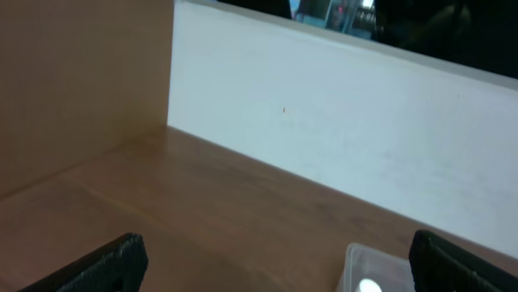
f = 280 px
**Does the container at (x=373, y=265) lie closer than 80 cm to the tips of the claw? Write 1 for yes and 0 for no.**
1

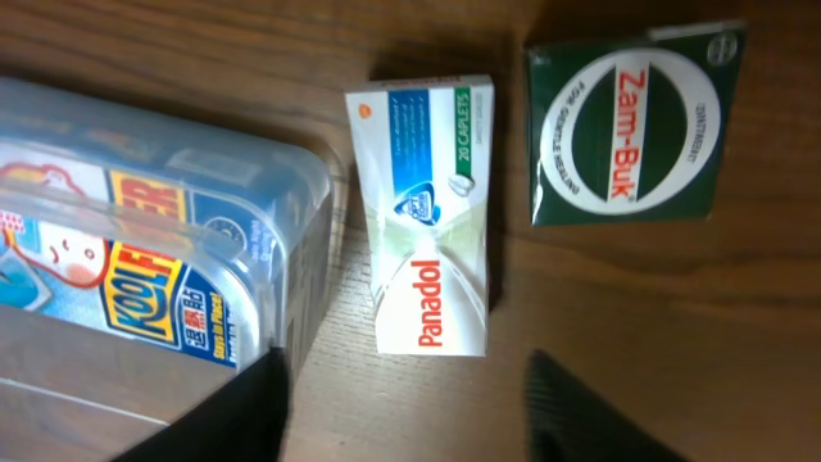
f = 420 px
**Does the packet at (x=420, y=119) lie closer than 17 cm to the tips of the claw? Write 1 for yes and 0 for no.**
1

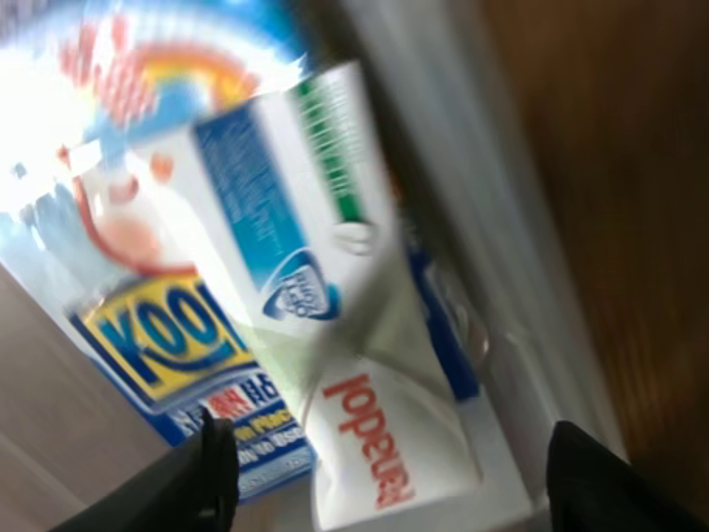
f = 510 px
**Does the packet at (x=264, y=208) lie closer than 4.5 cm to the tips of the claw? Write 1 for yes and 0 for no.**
0

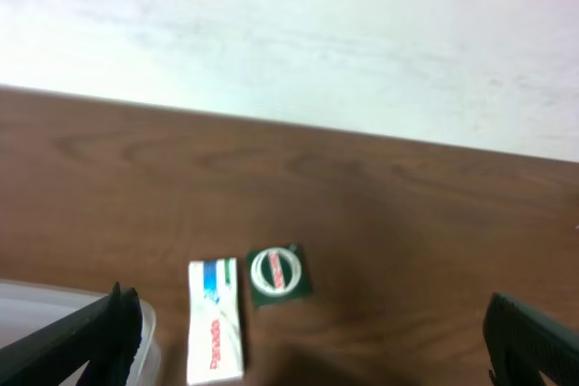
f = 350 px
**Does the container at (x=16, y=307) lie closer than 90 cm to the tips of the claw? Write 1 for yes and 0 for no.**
1

